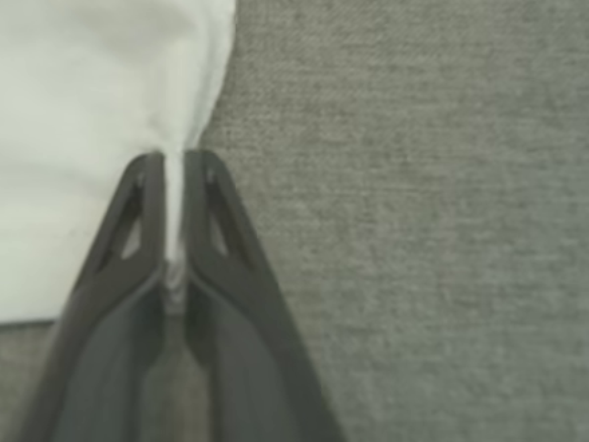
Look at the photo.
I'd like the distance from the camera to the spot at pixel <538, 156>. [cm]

~11.5 centimetres

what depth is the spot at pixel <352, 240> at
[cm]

~10.5 centimetres

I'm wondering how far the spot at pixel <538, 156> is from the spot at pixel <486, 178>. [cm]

~1.0 centimetres

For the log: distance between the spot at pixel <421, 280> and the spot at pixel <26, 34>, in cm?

~7.4 centimetres

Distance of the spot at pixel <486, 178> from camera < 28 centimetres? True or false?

true

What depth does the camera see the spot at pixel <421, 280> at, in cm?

~10.5 centimetres

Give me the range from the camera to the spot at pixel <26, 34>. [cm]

~10.3 centimetres

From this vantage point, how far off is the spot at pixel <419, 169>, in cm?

~11.1 centimetres

